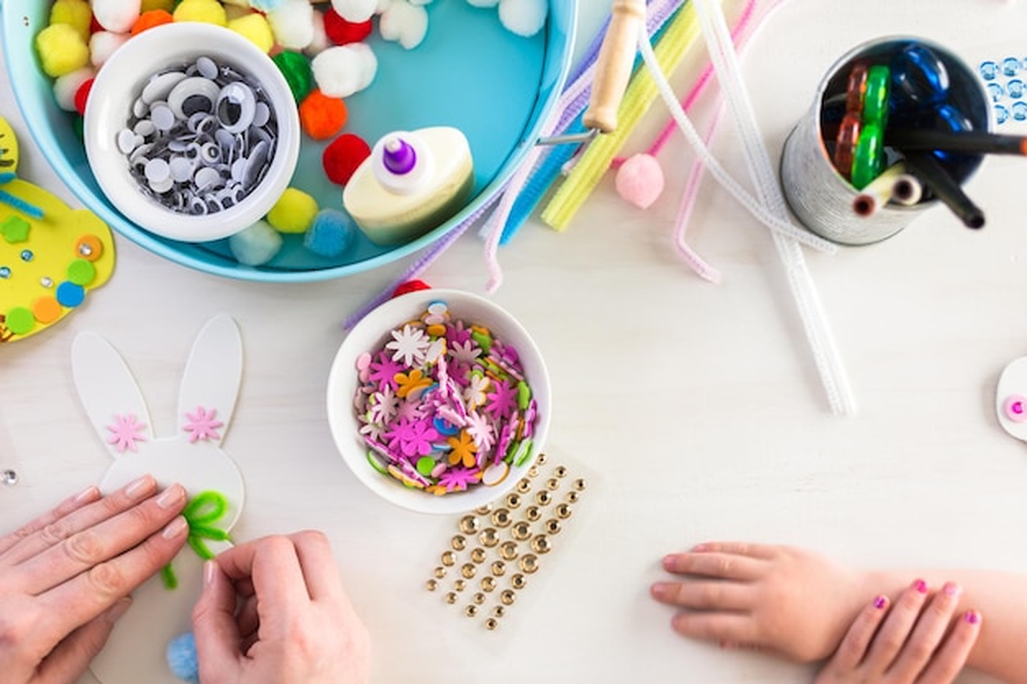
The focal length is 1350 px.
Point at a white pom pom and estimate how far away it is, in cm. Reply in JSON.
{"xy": [345, 69], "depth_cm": 68.5}
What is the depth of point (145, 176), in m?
0.657
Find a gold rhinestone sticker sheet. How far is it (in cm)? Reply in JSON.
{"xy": [509, 543], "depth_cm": 70.3}
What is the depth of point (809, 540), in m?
0.702
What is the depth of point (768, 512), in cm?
70.4
